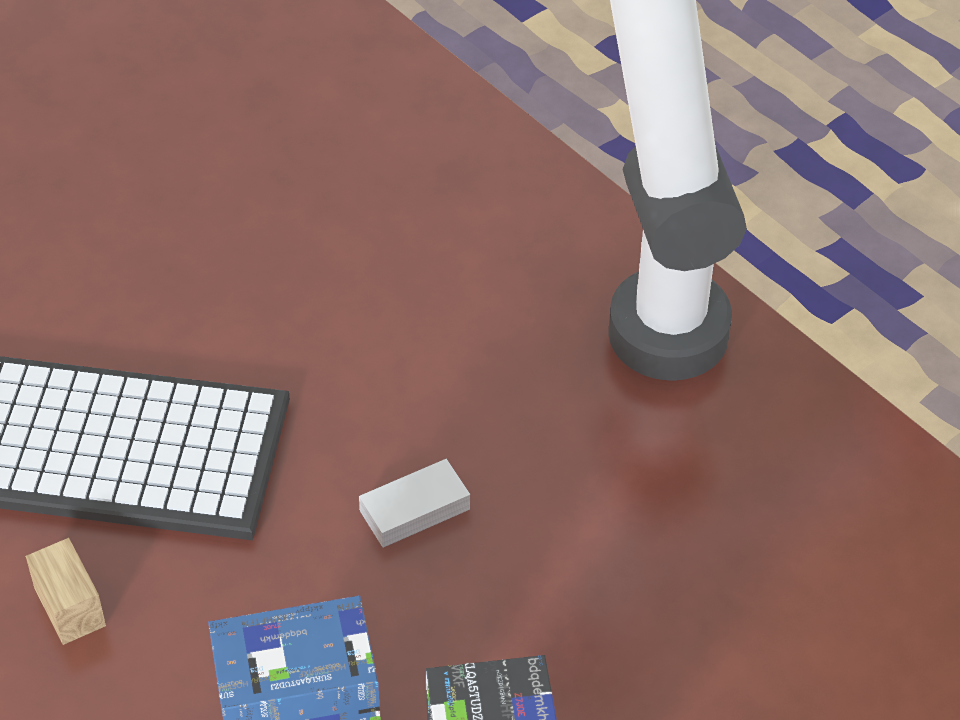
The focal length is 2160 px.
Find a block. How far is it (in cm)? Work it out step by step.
Position in the image: (66, 591)
Edges: (45, 548), (87, 633)
Size in pixels = sqrt((87 - 45)**2 + (633 - 548)**2) = 95 px
Real size ~ 6.5 cm
Distance = focal length * real size / size in pixels = 2160 * 6.5 / 95 = 147.8 cm
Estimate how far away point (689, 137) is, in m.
1.456
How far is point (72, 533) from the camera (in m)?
1.541
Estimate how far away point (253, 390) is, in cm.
160.7
